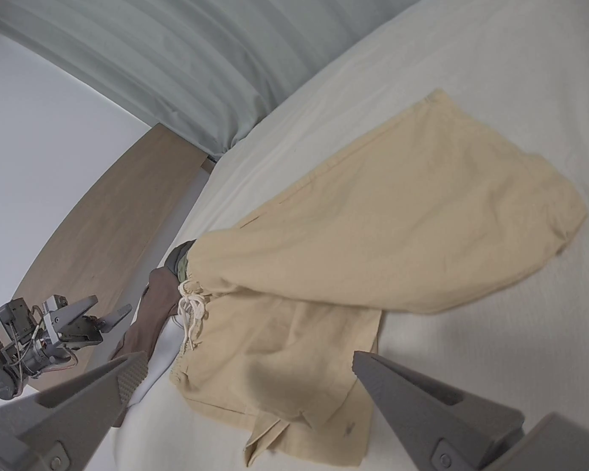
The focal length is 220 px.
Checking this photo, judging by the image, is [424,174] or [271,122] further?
[271,122]

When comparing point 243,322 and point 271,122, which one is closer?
point 243,322

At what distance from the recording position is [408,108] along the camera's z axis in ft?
0.847

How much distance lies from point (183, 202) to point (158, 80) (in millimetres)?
728

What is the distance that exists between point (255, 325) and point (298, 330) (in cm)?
10.0

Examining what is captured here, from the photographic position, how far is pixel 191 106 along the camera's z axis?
3.501ft

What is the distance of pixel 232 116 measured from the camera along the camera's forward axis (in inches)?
43.89

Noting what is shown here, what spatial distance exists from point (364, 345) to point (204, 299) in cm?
26.7

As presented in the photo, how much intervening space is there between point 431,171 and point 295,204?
195mm

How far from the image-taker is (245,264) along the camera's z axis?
19.6 centimetres

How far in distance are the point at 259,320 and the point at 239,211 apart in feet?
1.041

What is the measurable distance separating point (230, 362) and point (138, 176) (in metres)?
1.103

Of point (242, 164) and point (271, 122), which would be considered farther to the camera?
point (271, 122)

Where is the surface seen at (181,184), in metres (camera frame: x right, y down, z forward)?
(-0.616, -0.291, 1.101)

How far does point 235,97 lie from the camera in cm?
102.2

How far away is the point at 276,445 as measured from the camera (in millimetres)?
121

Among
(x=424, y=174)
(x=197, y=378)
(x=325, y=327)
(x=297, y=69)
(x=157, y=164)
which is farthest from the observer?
(x=157, y=164)

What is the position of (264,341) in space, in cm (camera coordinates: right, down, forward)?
(-2.2, 8.3, 16.2)

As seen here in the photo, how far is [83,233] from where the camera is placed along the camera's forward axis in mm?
656

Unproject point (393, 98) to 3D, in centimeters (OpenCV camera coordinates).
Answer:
(16.1, -21.0, 30.7)

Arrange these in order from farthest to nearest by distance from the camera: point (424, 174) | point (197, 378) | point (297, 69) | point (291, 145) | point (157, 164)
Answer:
point (157, 164) > point (297, 69) > point (291, 145) > point (197, 378) > point (424, 174)

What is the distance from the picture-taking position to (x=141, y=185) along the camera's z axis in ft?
3.033

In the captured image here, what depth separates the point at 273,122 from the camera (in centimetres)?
85.6
